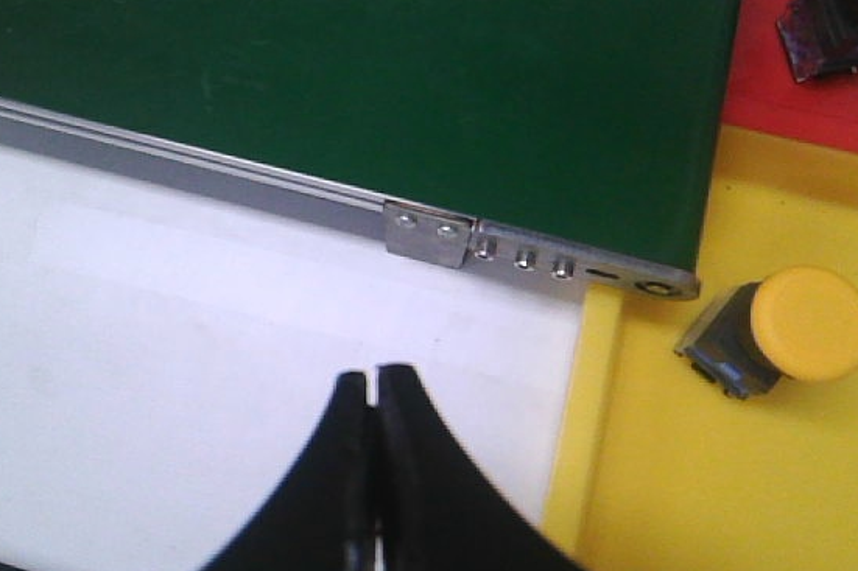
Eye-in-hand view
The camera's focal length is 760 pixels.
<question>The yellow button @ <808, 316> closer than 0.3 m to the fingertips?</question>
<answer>yep</answer>
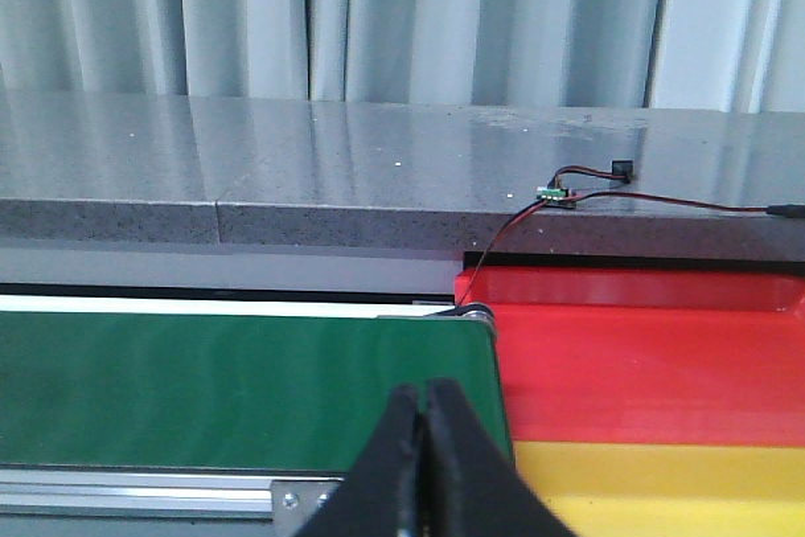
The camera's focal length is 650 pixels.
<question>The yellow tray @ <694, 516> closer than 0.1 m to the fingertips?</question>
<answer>nope</answer>
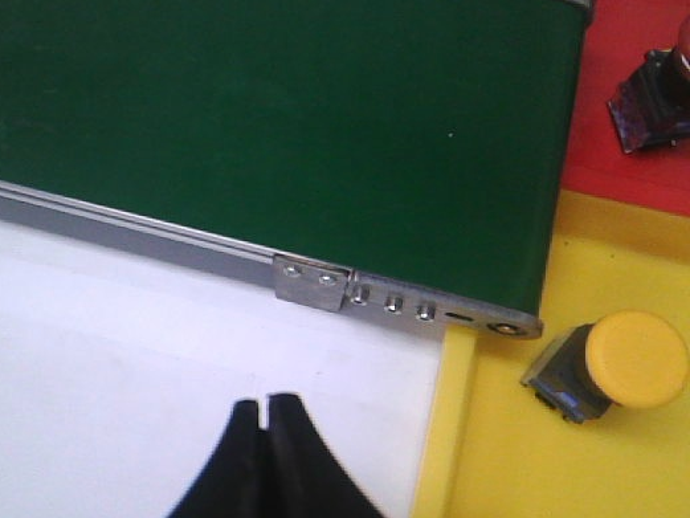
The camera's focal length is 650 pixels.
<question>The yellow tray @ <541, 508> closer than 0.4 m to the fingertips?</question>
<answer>yep</answer>
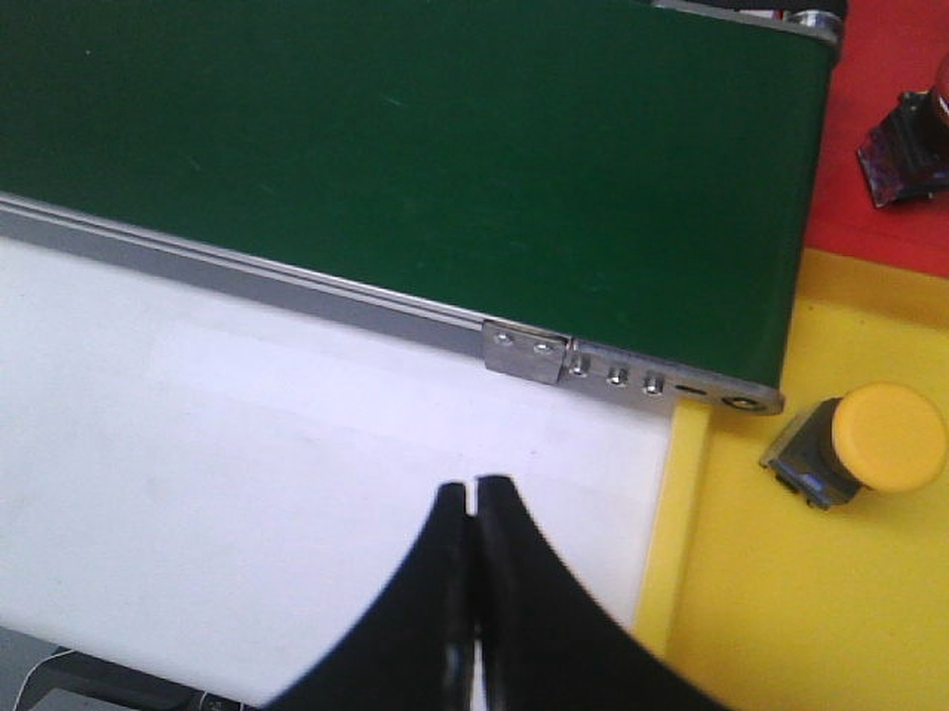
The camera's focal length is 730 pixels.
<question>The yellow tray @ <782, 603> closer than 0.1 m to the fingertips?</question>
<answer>nope</answer>
